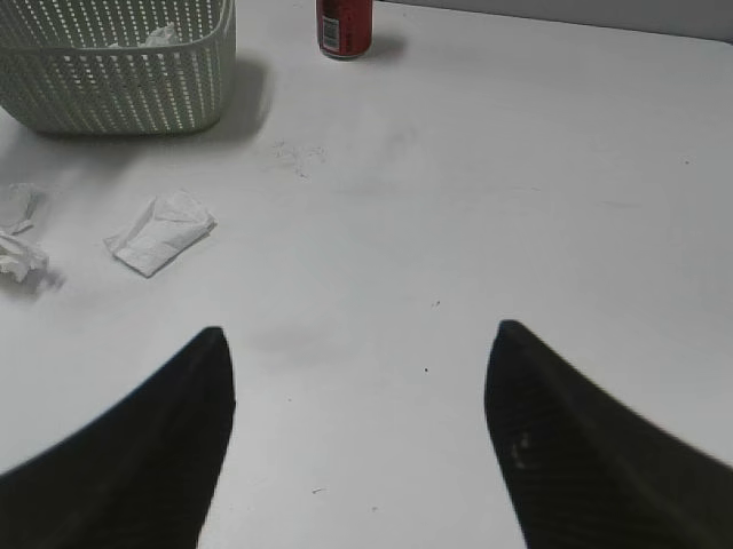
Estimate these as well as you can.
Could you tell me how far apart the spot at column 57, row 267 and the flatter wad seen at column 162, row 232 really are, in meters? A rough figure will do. approx 0.08 m
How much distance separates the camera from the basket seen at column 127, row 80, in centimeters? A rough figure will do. It's about 43 cm away.
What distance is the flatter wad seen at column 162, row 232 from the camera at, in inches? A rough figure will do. I'd estimate 16 in.
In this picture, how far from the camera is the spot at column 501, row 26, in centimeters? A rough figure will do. Depth: 60 cm.
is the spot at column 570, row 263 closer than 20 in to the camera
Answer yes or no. Yes
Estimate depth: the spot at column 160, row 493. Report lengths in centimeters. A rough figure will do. 8 cm.
